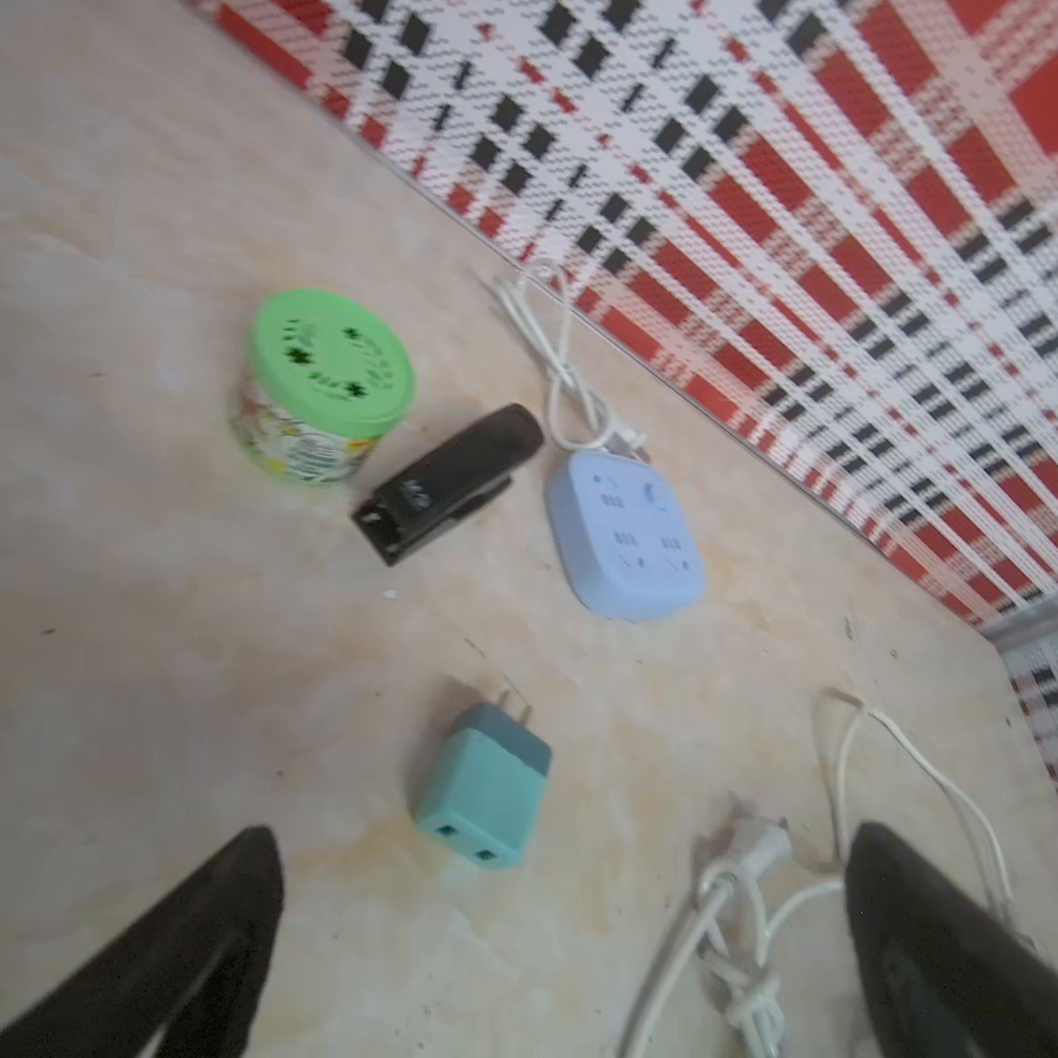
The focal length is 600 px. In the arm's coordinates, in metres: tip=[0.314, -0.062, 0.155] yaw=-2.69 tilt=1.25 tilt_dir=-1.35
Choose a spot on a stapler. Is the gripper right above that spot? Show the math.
Stapler: at (450, 481)
Where the gripper would land: (279, 970)
Error right in the image ~ 0.014 m
Error up in the image ~ 0.172 m
Image right, in the arm's axes = (cos(yaw), sin(yaw)) = (cos(-2.69), sin(-2.69)) = (-0.900, -0.436)
Image up, in the arm's axes = (-sin(yaw), cos(yaw)) = (0.436, -0.900)
Move = error right * image right + error up * image up = 0.014 * (-0.900, -0.436) + 0.172 * (0.436, -0.900) = (0.062, -0.161) m
Goal = tip + move = (0.314, -0.062) + (0.062, -0.161) = (0.376, -0.223) m
Distance to move = sqrt(0.062**2 + (-0.161)**2) = 0.173 m
Lined up (within 0.02 m)? 0.173 >= 0.02, so no
